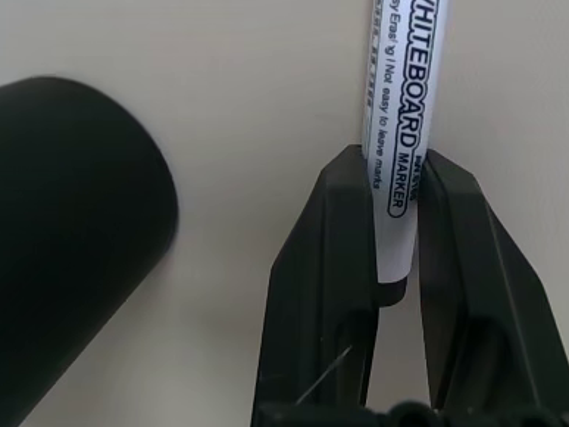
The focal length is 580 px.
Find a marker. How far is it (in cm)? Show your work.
Position in the image: (415, 19)
Edges: (372, 27), (443, 35)
Size in the image = sqrt((443 - 372)**2 + (35 - 27)**2) = 71 px
Real size ~ 1.4 cm
Depth = focal length * real size / size in the image = 580 * 1.4 / 71 = 11.4 cm
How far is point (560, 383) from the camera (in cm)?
7.1
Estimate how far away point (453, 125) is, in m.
0.126
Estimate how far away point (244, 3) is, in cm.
12.9
